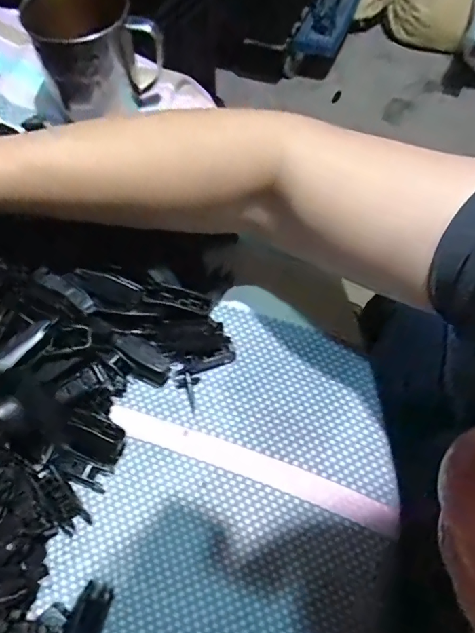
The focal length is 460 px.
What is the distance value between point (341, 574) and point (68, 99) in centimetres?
47.0

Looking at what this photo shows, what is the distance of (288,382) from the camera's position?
0.336m

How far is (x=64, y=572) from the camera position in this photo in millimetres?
270

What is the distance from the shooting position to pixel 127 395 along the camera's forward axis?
0.332 meters

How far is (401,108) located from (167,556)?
75.50 inches

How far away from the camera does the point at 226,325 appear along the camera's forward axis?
0.361 meters

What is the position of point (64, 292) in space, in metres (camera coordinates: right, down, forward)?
(-0.118, -0.015, 0.310)

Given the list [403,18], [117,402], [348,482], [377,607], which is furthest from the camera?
[403,18]

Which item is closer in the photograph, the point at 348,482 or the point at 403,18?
the point at 348,482

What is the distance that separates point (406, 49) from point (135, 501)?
214.3 centimetres

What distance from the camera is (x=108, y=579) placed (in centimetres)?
26.8

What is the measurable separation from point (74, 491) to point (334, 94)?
203.1 centimetres

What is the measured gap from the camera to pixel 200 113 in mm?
259

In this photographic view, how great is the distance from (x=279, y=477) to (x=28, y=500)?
160 mm

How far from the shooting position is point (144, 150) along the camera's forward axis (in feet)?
0.851

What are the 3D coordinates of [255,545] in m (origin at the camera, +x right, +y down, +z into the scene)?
(0.011, 0.147, 0.278)

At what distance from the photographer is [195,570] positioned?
271mm

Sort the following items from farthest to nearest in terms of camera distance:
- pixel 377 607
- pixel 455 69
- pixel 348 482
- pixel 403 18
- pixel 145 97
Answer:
pixel 403 18 → pixel 455 69 → pixel 145 97 → pixel 348 482 → pixel 377 607

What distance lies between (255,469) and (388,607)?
113 mm

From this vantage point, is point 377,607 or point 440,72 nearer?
point 377,607

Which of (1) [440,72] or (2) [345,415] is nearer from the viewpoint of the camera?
(2) [345,415]

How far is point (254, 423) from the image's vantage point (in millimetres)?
319

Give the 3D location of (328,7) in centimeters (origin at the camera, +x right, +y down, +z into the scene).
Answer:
(31.9, -108.9, 177.7)
